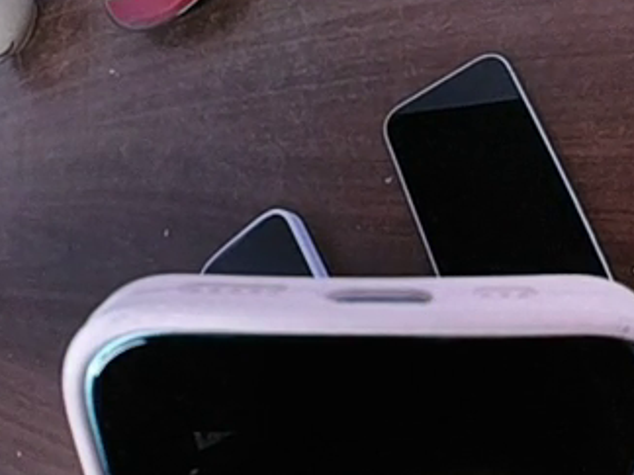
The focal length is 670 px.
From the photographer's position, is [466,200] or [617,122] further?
[466,200]

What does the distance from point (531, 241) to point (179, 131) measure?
247mm

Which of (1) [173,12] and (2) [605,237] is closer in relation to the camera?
(2) [605,237]

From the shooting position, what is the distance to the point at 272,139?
37.7cm

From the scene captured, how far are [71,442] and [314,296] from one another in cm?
44.3

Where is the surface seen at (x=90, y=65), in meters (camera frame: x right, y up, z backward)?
(-0.184, 0.136, -0.504)

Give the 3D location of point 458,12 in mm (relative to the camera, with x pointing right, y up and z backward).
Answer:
(71, 114, -319)

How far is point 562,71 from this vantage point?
11.15 inches

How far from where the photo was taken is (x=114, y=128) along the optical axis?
46.9cm

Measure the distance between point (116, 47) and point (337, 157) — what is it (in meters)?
0.241

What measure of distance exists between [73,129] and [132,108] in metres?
0.076

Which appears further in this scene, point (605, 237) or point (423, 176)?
point (423, 176)

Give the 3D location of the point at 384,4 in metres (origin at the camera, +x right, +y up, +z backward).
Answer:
(0.036, 0.127, -0.346)

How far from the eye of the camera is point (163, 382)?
0.074 m

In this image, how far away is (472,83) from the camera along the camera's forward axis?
30.2cm

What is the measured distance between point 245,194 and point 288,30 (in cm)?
10.1

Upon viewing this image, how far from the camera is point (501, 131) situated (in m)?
0.290

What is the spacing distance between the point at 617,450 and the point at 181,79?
40.4 centimetres

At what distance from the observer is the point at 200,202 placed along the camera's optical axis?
0.404 metres

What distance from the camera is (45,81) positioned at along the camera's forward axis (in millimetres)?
546

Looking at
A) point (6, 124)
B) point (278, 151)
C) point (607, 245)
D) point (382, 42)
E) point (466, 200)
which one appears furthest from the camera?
point (6, 124)

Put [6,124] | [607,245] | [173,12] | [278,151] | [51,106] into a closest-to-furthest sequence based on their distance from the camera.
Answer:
[607,245] < [278,151] < [173,12] < [51,106] < [6,124]

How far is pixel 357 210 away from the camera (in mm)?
337
